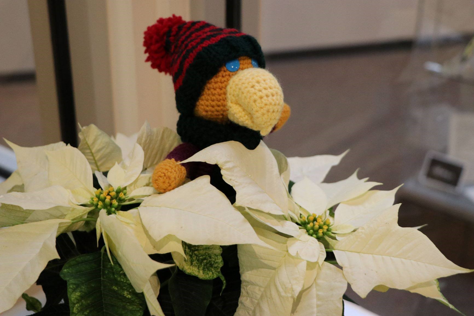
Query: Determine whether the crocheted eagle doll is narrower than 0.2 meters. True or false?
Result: True.
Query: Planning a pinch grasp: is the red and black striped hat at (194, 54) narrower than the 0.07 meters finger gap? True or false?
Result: False.
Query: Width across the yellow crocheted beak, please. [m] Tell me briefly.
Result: In reality, the yellow crocheted beak is 0.051 meters wide.
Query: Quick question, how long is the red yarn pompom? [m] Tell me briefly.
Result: Taking its longest dimension, the red yarn pompom measures about 0.052 meters.
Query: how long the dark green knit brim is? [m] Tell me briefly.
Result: The longest side of the dark green knit brim is approximately 0.092 meters.
